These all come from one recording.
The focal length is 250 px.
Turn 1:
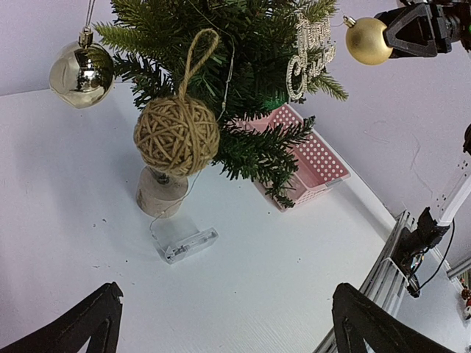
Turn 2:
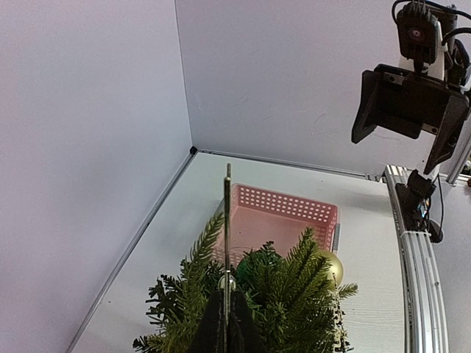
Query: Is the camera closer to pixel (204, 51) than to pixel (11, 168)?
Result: no
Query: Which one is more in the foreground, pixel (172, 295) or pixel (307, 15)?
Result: The nearer one is pixel (172, 295).
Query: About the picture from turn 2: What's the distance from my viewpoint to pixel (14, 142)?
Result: It's about 29.2cm away.
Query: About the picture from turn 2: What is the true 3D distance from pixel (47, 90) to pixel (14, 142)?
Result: Somewhere around 10.6cm.
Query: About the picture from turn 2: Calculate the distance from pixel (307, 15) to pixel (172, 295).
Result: The distance is about 72.0cm.
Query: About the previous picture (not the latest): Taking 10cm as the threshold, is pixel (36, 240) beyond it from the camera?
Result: yes
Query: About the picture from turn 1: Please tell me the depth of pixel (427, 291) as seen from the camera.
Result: 49.4cm.
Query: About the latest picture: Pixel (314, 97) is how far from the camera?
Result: That's 73.1cm.
